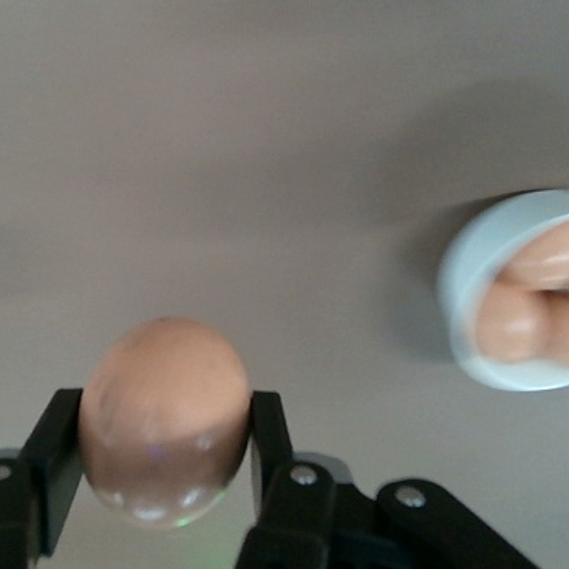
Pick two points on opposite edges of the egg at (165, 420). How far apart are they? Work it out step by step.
Actual size ≈ 4.8 cm
Edge pixels: (165, 319), (165, 526)
Size in pixels = 526 - 319 = 207 px
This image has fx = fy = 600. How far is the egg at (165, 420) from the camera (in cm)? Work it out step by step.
Distance from the camera = focal length × actual size / size in pixels = 600 × 4.8 / 207 = 13.9 cm
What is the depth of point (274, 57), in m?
0.281
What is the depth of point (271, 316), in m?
0.349
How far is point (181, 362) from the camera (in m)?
0.145
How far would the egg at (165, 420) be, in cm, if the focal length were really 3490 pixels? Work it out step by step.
Distance from the camera = focal length × actual size / size in pixels = 3490 × 4.8 / 207 = 80.9 cm
